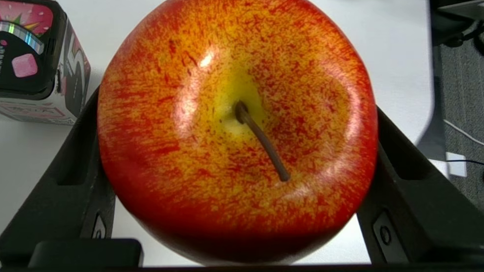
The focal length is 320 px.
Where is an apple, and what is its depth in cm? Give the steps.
Location: (237, 44)
Opposite edges: (97, 127), (376, 119)
Apparent span = √((376 - 97)² + (127 - 119)²) = 279 px
True span ≈ 6.5 cm
Depth = focal length × true span / apparent span = 320 × 6.5 / 279 = 7.5 cm
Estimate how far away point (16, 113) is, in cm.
16.5
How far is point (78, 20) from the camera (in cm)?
21.7
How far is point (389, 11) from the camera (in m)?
0.260
